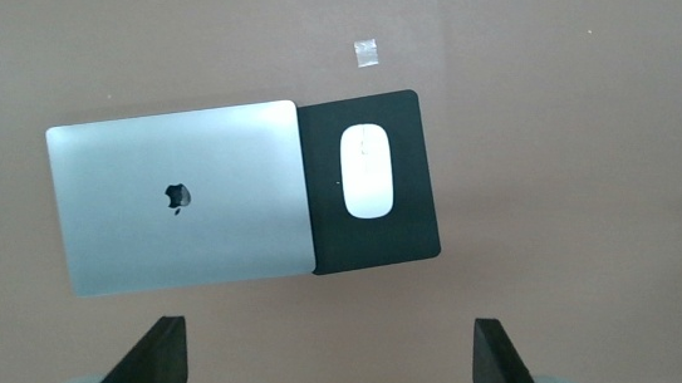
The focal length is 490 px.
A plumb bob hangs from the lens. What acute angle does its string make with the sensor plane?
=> 80 deg
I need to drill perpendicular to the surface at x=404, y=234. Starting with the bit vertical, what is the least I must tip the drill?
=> 1 deg
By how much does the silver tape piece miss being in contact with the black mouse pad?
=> 35 mm
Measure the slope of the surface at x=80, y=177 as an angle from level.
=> 2 deg
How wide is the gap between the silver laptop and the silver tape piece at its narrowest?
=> 89 mm
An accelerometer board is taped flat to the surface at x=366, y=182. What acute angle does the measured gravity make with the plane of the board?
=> 89 deg
